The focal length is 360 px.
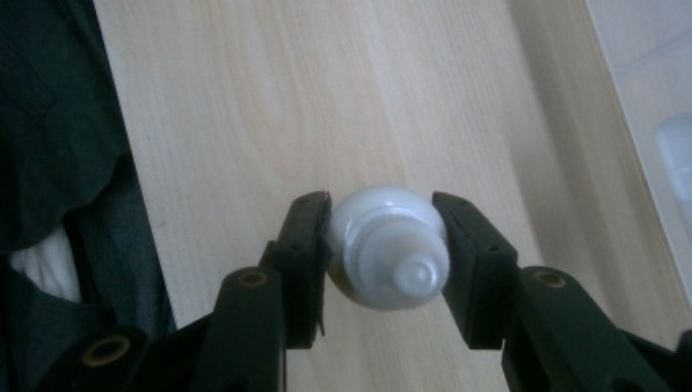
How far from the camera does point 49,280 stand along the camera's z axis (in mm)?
195

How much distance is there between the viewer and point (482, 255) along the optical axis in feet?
0.239

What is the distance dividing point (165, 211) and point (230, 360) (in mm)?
115

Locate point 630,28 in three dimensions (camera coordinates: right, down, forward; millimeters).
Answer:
(129, -76, 159)

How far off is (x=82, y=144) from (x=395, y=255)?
0.692 feet

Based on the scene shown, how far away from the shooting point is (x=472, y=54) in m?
0.156

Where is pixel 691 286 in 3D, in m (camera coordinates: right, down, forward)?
(0.151, 0.040, 0.155)

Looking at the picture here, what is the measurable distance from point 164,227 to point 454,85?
0.138 meters

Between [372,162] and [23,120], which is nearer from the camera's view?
[372,162]

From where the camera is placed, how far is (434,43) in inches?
6.14

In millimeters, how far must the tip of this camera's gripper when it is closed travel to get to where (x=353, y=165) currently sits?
45

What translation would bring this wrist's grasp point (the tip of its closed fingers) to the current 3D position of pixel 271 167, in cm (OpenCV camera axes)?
(-4.0, -1.9, 3.9)

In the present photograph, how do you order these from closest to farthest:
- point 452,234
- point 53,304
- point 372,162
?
point 452,234 < point 372,162 < point 53,304

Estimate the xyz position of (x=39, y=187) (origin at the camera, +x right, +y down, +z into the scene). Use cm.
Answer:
(-17.0, -0.5, 19.6)

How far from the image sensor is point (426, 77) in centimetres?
15.5

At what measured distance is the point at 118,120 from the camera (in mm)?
199

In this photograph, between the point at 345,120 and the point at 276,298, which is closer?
the point at 276,298

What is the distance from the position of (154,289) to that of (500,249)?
22.6 cm

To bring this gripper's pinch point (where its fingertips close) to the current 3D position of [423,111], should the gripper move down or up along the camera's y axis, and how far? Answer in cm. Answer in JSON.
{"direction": "up", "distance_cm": 4.3}

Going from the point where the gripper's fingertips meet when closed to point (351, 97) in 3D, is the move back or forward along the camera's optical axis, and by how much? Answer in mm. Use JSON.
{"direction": "forward", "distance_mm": 41}

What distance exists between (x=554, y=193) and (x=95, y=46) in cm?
26.8

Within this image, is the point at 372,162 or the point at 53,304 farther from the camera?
the point at 53,304

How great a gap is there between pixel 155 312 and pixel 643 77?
0.978ft

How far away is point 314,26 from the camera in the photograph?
15.5 centimetres

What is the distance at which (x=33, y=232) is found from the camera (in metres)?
0.190

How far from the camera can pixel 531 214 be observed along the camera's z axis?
154 mm

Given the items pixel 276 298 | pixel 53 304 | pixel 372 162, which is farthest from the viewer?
pixel 53 304
